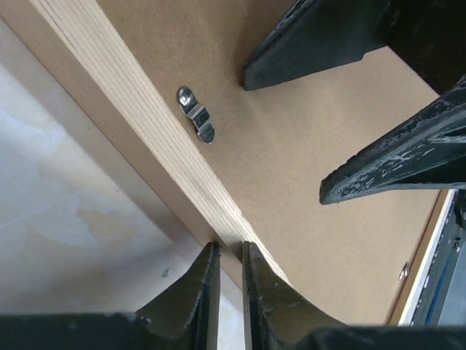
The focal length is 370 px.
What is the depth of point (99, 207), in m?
0.124
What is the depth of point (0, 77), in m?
0.096
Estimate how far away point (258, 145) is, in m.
0.164
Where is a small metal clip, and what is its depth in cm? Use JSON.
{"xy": [195, 111], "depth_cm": 13.3}
